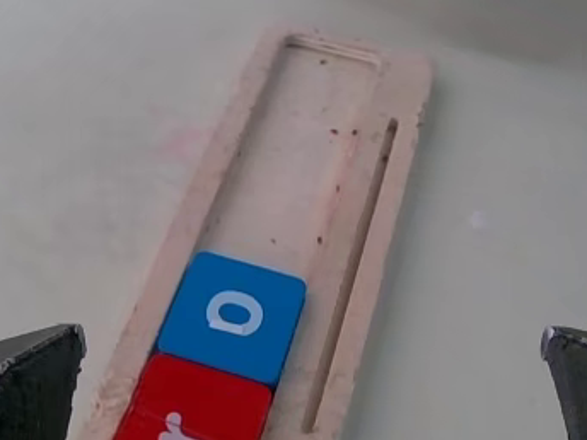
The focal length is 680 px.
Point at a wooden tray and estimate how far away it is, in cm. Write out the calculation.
Pixel: (297, 186)
Endpoints: (156, 263), (369, 319)
Apparent span = √((369 - 156)² + (319 - 263)²) = 220 px
True span ≈ 6.0 cm
Depth = focal length × true span / apparent span = 680 × 6.0 / 220 = 18.5 cm
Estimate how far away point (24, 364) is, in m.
0.08
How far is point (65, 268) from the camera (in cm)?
19.2
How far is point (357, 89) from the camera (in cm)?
22.5
